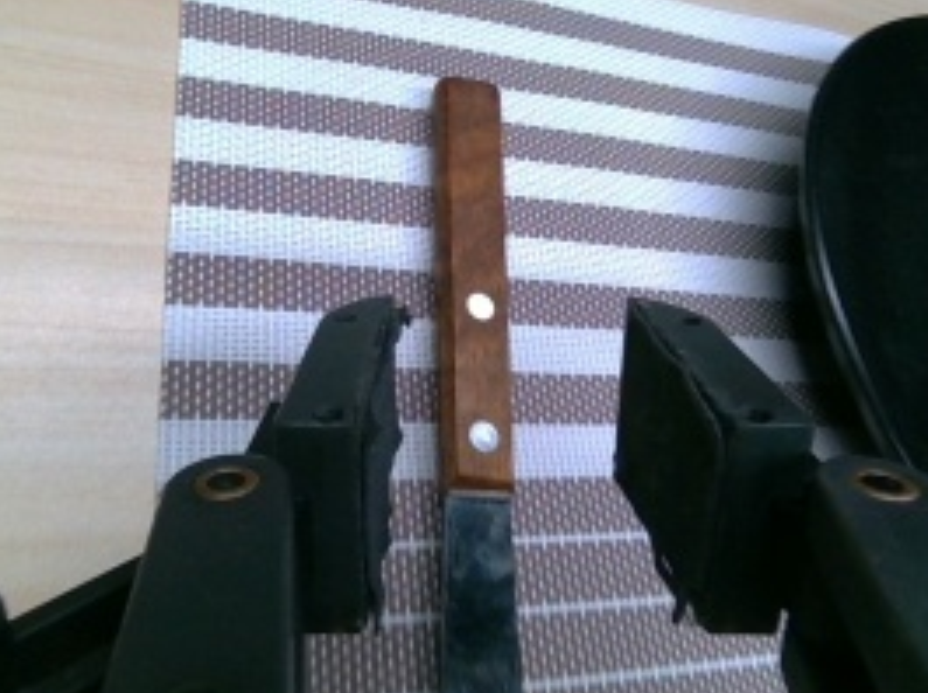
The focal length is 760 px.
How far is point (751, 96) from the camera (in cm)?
22.6
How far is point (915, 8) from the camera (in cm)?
28.3
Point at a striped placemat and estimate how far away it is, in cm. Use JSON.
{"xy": [656, 89], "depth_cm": 21.4}
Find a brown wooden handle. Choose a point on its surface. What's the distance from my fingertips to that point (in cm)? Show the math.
Where the fingertips would meet: pixel (513, 376), depth ≈ 11.4 cm
Brown wooden handle: pixel (467, 99), depth ≈ 17.7 cm
Ahead = object depth - fingertip depth = 17.7 - 11.4 = 6.3 cm
Right of the fingertips ≈ -0.5 cm
Down from the fingertips ≈ -6.0 cm
Total distance = sqrt(ahead^2 + right^2 + down^2) = sqrt(6.3^2 + (-0.5)^2 + (-6.0)^2) = 8.7 cm
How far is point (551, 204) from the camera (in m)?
0.183
